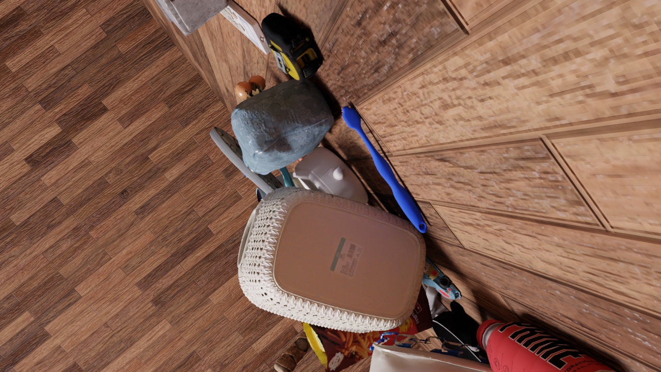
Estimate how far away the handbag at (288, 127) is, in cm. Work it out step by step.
Edges: (239, 145), (326, 102)
True size ~ 12.3 cm
Size in pixels = sqrt((326 - 239)**2 + (145 - 102)**2) = 97 px
Focal length ~ 470 px
Distance from the camera = focal length * true size / size in pixels = 470 * 12.3 / 97 = 59.6 cm
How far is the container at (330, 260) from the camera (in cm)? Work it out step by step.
Edges: (241, 239), (420, 287)
True size ~ 24.9 cm
Size in pixels = sqrt((420 - 241)**2 + (287 - 239)**2) = 185 px
Distance from the camera = focal length * true size / size in pixels = 470 * 24.9 / 185 = 63.3 cm
